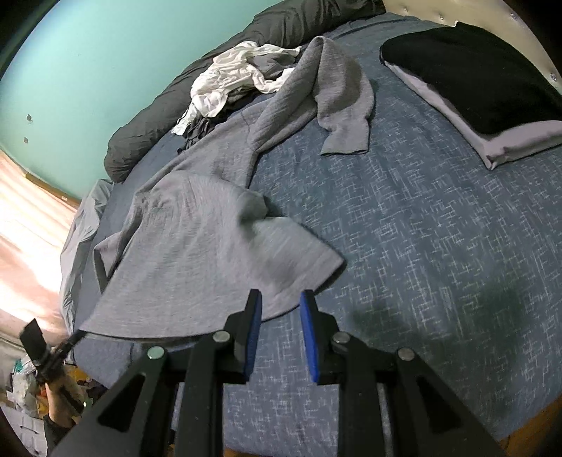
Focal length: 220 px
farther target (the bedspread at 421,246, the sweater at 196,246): the sweater
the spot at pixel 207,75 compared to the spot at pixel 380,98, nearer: the spot at pixel 380,98
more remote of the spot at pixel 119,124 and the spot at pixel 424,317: the spot at pixel 119,124
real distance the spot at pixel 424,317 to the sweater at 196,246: 34.1 cm
